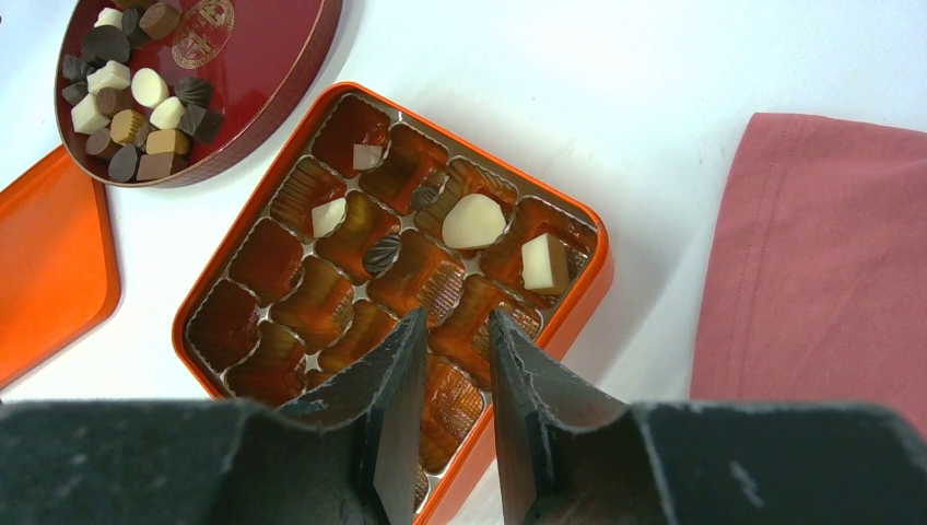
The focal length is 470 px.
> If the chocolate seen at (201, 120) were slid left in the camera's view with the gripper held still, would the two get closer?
No
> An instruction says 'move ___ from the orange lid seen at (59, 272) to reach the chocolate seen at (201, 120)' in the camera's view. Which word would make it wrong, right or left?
Left
